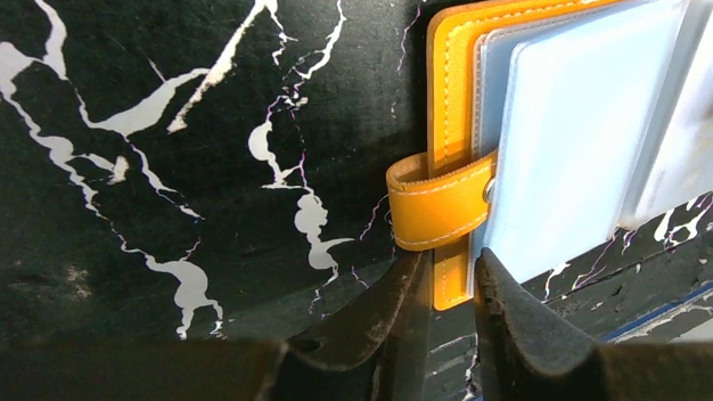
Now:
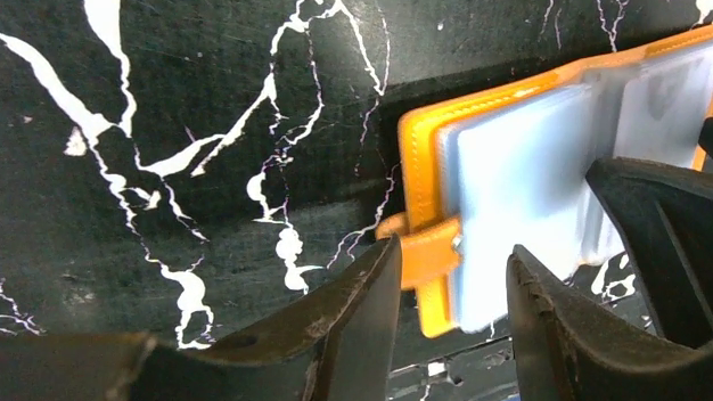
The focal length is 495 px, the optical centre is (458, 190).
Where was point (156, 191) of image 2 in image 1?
[121, 158]
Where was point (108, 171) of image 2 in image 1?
[43, 132]
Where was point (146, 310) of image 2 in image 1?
[134, 313]
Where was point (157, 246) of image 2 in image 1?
[135, 232]
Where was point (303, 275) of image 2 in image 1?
[331, 250]
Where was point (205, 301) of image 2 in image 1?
[210, 294]
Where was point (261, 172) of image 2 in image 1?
[266, 121]
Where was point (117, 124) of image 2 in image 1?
[41, 59]
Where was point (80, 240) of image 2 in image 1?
[22, 234]
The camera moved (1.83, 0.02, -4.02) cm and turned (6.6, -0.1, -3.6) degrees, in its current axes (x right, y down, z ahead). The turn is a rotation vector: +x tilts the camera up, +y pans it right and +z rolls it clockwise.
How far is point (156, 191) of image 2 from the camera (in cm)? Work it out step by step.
Same point in image 1: (121, 158)
Lens distortion: small
Without the rotation = (121, 158) rotated by (-6.6, 0.1, 3.6) degrees = (124, 194)
Parallax in x = 124 - 156 = -32 px
Pixels from centre = 124 - 458 = -334 px
Depth = (focal length * move right - pixels from centre * move ahead) / parallax = (495 * 1.83 - (-334) * (-4.02)) / (-32) = (905.85 - 1342.68) / (-32) = -436.83 / (-32) = 13.7 cm
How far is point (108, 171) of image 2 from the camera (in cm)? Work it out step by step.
Same point in image 1: (43, 132)
Lens distortion: small
Without the rotation = (43, 132) rotated by (-6.6, 0.1, 3.6) degrees = (51, 164)
Parallax in x = 51 - 108 = -57 px
Pixels from centre = 51 - 458 = -407 px
Depth = (focal length * move right - pixels from centre * move ahead) / parallax = (495 * 1.83 - (-407) * (-4.02)) / (-57) = (905.85 - 1636.14) / (-57) = -730.29 / (-57) = 12.8 cm
